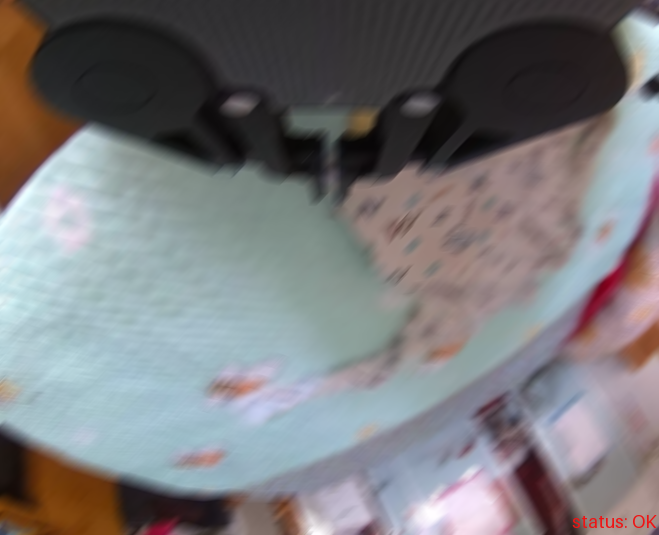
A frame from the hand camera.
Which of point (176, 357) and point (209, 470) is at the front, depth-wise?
point (176, 357)

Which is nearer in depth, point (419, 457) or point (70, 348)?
point (70, 348)

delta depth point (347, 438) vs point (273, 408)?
28.3 centimeters

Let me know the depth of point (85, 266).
18.7 centimeters

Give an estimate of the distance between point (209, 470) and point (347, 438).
37.5 centimeters

